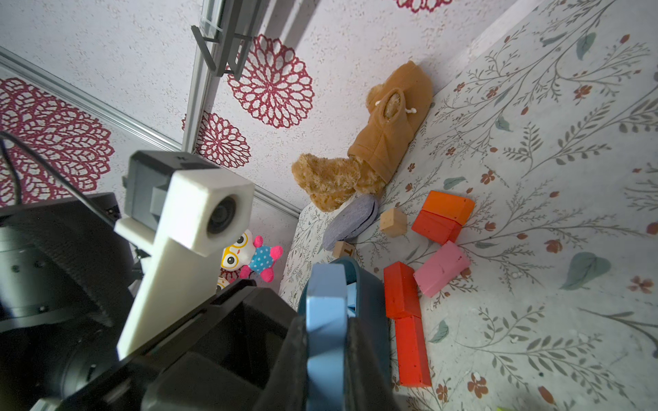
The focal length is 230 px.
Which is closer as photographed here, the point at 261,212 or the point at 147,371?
the point at 147,371

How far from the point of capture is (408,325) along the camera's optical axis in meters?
0.265

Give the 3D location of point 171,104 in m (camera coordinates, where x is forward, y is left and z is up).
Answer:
(0.633, 0.429, 0.249)

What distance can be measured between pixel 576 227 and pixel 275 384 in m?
0.256

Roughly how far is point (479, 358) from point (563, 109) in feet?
0.811

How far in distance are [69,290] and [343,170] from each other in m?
0.335

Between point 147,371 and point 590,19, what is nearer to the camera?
point 147,371

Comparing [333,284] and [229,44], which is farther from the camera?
[229,44]

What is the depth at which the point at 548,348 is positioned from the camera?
17.4cm

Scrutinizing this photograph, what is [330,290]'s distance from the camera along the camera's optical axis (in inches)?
3.19

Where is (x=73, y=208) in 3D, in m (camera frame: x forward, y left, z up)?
(0.116, 0.129, -0.003)

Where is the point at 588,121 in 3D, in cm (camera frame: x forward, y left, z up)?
(21.4, -24.5, 6.9)

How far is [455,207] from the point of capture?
0.918 ft

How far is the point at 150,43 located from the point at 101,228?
0.589m

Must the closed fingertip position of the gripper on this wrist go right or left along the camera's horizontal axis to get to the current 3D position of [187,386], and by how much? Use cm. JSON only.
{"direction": "left", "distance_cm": 4.9}

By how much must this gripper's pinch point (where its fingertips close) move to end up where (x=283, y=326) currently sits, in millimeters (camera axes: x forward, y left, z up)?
(28, 24, -12)

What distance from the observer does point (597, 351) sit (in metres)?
0.154

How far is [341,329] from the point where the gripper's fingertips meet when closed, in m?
0.021

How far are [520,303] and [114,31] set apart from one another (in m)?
0.837

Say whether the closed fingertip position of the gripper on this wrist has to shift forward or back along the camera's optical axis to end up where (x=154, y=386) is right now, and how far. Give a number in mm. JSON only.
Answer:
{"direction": "back", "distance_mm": 17}

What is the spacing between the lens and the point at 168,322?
10.8 cm

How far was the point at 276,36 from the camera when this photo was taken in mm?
463

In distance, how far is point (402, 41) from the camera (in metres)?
0.428

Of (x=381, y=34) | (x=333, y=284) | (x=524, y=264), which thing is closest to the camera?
(x=333, y=284)

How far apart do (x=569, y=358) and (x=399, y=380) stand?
14.7cm

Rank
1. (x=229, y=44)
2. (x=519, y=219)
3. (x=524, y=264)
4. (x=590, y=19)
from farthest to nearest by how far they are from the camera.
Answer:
(x=229, y=44), (x=590, y=19), (x=519, y=219), (x=524, y=264)

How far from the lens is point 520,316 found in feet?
0.642
